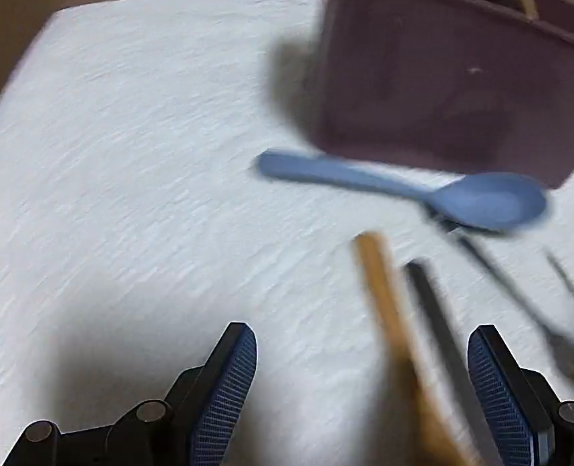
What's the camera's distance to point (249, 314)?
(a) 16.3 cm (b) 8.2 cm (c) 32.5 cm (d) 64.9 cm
(a) 16.3 cm
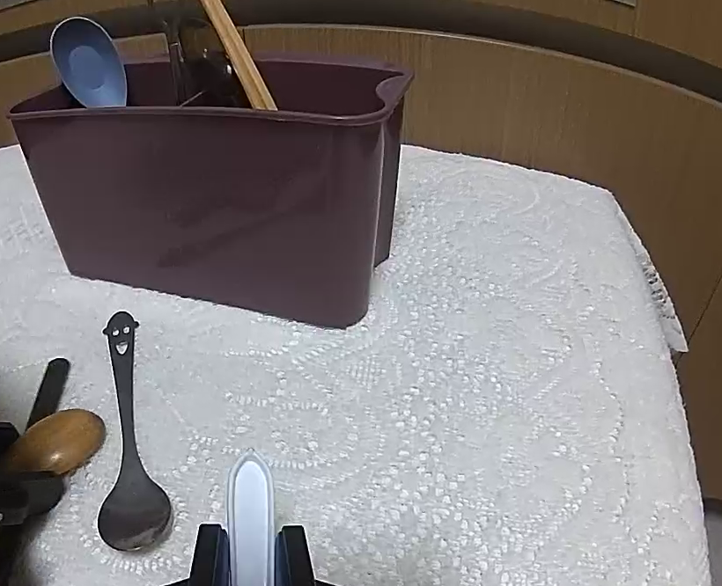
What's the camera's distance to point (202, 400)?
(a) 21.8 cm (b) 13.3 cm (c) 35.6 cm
(a) 21.8 cm
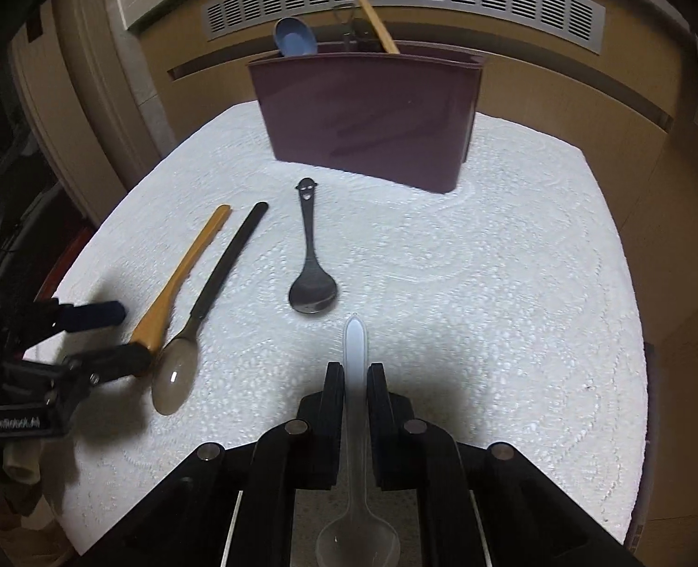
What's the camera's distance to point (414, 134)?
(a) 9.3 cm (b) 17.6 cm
(b) 17.6 cm
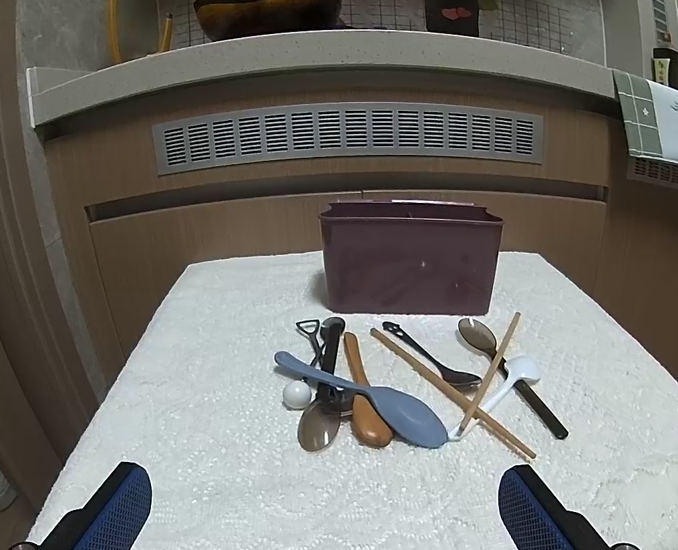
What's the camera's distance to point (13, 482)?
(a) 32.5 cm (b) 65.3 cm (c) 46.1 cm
(c) 46.1 cm
